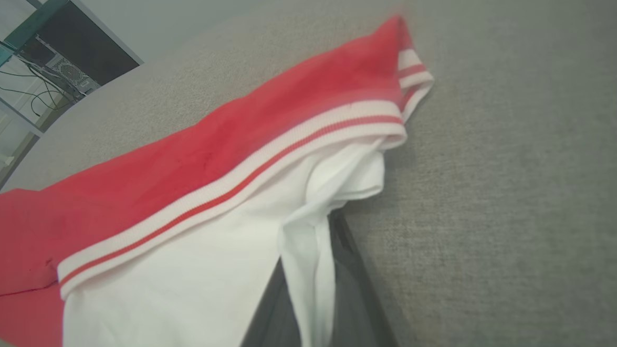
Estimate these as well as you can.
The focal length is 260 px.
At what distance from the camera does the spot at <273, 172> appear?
9.7 cm
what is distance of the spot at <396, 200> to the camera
9.6 cm
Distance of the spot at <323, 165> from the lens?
9.2 cm
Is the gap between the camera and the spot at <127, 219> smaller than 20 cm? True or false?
true
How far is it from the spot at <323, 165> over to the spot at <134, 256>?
9.6 cm
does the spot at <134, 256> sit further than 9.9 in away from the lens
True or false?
false
